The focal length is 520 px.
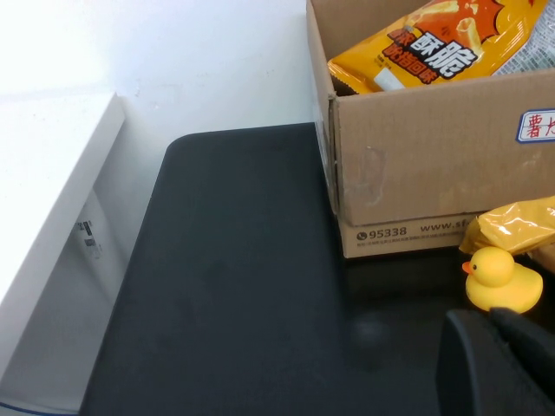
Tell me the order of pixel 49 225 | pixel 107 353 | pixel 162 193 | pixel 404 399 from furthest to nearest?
pixel 162 193, pixel 49 225, pixel 107 353, pixel 404 399

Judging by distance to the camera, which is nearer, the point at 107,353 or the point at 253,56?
the point at 107,353

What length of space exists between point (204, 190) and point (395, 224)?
219 millimetres

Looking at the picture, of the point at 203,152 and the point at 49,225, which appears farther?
the point at 203,152

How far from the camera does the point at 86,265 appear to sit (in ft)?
2.370

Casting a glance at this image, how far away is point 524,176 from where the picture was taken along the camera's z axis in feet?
1.287

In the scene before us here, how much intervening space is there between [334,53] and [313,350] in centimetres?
35.2

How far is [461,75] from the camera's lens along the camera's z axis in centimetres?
46.6

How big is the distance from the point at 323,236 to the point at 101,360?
0.208m

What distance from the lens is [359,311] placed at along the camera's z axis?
0.394 m

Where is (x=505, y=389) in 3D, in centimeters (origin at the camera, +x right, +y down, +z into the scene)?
(3.5, 2.6, 7.9)

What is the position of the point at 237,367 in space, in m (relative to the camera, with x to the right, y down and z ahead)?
(-0.026, 0.107, 0.368)

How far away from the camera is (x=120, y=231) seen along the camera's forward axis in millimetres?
793

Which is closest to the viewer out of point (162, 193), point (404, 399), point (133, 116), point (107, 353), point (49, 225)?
point (404, 399)

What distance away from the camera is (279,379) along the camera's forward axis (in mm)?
356

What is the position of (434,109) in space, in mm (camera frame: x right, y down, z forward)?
(110, -73, 362)

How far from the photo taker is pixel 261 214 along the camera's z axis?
50.4 cm

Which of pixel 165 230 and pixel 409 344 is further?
pixel 165 230

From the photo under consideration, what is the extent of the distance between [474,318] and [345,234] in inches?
12.66

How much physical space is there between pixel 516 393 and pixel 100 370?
0.353 meters

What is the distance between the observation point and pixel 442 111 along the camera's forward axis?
362 mm

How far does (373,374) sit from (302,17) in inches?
15.59

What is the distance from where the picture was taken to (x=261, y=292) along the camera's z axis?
421 mm
